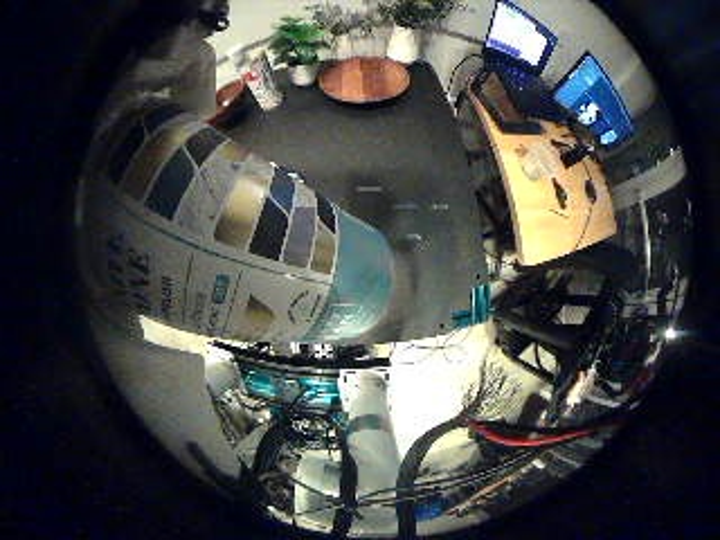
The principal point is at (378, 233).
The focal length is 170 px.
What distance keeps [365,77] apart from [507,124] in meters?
0.503

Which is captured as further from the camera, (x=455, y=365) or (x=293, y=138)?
(x=455, y=365)

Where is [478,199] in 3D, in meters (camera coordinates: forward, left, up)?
(1.167, -0.729, 0.222)

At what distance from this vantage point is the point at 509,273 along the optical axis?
1084 mm

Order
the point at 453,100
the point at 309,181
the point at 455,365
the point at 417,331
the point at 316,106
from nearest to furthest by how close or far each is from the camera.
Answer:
1. the point at 417,331
2. the point at 309,181
3. the point at 316,106
4. the point at 453,100
5. the point at 455,365

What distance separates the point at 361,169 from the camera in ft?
1.195

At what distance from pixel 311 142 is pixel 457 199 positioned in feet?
1.238

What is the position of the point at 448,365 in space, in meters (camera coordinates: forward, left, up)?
(1.000, -0.508, -1.046)

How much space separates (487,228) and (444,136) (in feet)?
3.406

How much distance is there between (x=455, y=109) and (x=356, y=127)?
354 mm

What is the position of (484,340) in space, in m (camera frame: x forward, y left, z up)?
(1.049, -0.820, -0.898)

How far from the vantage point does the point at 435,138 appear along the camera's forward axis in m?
0.398

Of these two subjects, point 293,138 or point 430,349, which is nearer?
point 293,138

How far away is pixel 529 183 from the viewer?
1.357 ft

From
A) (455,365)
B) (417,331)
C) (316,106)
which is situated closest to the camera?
(417,331)

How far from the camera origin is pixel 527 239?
376 mm

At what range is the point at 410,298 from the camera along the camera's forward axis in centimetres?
32.2

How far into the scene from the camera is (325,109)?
392 mm

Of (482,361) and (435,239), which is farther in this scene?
(482,361)

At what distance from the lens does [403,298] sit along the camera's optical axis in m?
0.321

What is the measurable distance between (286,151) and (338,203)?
199mm

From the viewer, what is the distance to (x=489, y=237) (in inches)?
42.96

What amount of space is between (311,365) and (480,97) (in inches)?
40.22
